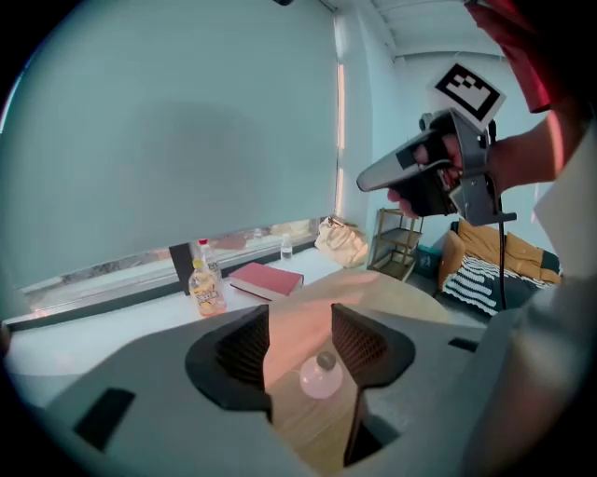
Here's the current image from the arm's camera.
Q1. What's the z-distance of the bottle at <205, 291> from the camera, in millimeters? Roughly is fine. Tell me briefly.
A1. It's roughly 367 millimetres from the lens.

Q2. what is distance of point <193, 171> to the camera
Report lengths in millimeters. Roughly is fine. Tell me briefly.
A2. Around 368 millimetres.

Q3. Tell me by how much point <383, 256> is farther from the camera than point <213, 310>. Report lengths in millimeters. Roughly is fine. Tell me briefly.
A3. Point <383, 256> is 972 millimetres farther back.

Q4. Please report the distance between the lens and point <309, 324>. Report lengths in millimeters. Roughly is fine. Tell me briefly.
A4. That's 350 millimetres.

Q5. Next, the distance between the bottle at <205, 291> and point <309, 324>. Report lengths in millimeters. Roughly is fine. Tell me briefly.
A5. I get 322 millimetres.

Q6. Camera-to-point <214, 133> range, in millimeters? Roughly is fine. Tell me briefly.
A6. About 369 millimetres from the camera.

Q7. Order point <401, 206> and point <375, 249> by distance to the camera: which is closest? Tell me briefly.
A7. Point <401, 206> is in front.

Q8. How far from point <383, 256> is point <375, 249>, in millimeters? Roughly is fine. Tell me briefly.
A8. About 392 millimetres, straight-line.

